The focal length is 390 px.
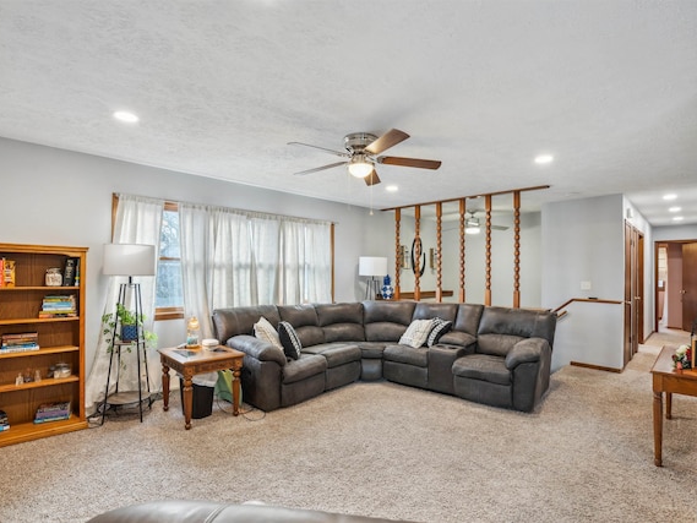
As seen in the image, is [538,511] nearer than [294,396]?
Yes

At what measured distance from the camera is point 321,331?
5.23 meters

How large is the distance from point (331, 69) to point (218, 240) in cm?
314

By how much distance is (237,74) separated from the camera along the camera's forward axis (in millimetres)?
2274

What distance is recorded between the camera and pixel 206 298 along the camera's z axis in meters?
4.73

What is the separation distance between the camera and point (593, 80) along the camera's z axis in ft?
7.59

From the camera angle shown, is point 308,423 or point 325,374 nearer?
point 308,423

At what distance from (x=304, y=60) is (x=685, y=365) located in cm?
331

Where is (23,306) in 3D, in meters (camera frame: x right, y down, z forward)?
(-2.88, 0.40, 3.41)

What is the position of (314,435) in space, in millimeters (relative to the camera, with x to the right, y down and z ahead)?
(-295, 1486, 3311)

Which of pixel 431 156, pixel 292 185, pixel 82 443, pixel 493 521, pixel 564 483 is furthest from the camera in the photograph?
pixel 292 185

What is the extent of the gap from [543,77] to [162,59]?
2.17m

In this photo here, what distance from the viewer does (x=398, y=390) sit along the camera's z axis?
4628mm

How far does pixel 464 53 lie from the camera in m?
2.03

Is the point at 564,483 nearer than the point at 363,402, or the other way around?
the point at 564,483

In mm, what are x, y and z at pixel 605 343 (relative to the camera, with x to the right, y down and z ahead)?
(3664, 1171, 5578)

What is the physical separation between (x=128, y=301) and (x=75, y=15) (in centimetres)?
301

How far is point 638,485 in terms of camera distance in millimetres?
2573

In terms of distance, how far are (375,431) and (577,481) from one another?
1511 millimetres

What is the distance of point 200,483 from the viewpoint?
2.54 m

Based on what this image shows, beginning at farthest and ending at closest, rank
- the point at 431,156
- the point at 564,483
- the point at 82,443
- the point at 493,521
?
1. the point at 431,156
2. the point at 82,443
3. the point at 564,483
4. the point at 493,521

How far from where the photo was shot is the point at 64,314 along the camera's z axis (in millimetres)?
3453

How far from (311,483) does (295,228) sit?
12.5 feet
